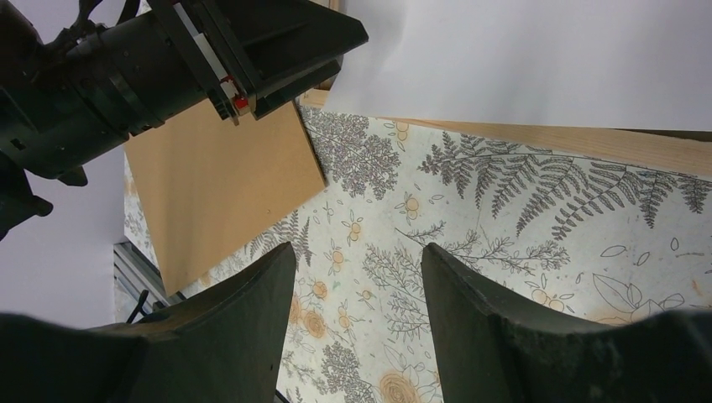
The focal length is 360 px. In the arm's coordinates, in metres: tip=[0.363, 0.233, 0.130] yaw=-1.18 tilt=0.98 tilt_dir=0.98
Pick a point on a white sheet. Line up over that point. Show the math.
White sheet: at (599, 63)
Where the gripper would land: (477, 215)
Offset right in the picture ≈ 0.065 m
Offset up in the picture ≈ 0.088 m
Picture right, in the arm's axes = (cos(yaw), sin(yaw)) = (cos(-1.18), sin(-1.18)) = (0.381, -0.925)
Picture up, in the arm's axes = (-sin(yaw), cos(yaw)) = (0.925, 0.381)
Move = offset right × picture right + offset up × picture up = 0.065 × (0.381, -0.925) + 0.088 × (0.925, 0.381) = (0.106, -0.027) m
Goal = tip + move = (0.363, 0.233) + (0.106, -0.027) = (0.469, 0.206) m
Distance to move = √(0.106² + (-0.027)²) = 0.109 m
Lined up before moving (within 0.02 m)? 0.109 ≥ 0.02, so no
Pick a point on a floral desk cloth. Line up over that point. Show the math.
Floral desk cloth: at (582, 228)
Where the gripper would land: (477, 215)
Offset right in the picture ≈ 0.062 m
Offset up in the picture ≈ -0.003 m
Picture right, in the arm's axes = (cos(yaw), sin(yaw)) = (cos(-1.18), sin(-1.18)) = (0.381, -0.925)
Picture up, in the arm's axes = (-sin(yaw), cos(yaw)) = (0.925, 0.381)
Move = offset right × picture right + offset up × picture up = 0.062 × (0.381, -0.925) + (-0.003) × (0.925, 0.381) = (0.021, -0.058) m
Goal = tip + move = (0.363, 0.233) + (0.021, -0.058) = (0.384, 0.175) m
Distance to move = √(0.021² + (-0.058)²) = 0.062 m
Lined up before moving (within 0.02 m)? 0.062 ≥ 0.02, so no
